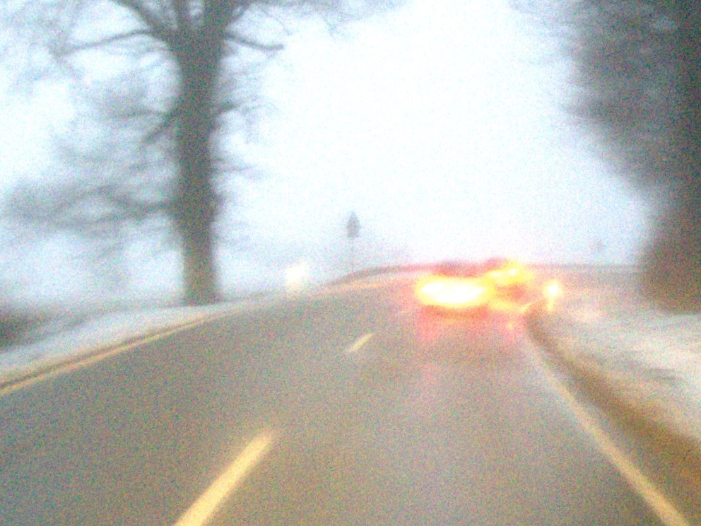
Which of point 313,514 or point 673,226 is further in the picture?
point 673,226

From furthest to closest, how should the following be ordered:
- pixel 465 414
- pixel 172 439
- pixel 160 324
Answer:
pixel 160 324 → pixel 465 414 → pixel 172 439

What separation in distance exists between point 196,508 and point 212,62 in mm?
32233

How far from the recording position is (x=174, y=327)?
21.1 meters

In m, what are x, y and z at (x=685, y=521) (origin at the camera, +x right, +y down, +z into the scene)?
(2.03, 1.50, 6.80)

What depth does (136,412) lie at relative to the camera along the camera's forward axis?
10987 mm

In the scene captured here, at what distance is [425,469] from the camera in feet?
27.2

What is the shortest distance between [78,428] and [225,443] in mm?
1376

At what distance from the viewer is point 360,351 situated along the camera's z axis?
60.8ft

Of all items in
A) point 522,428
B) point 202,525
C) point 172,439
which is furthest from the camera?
point 522,428

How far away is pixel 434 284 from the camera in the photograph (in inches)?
1172

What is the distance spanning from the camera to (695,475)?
850 cm

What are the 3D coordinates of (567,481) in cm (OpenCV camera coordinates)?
(153, 147, 798)

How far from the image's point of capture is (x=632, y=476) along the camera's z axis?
8131 mm

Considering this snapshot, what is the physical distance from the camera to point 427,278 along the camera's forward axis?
1170 inches

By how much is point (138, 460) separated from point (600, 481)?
11.0 feet

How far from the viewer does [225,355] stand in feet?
55.5

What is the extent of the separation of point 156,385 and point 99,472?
16.9 ft

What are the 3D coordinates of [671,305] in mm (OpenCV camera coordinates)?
(9170, 1163, 31996)

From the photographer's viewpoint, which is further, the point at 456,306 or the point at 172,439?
the point at 456,306

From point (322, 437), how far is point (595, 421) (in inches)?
120

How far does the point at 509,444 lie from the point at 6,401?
5.11 metres

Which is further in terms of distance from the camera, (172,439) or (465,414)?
(465,414)
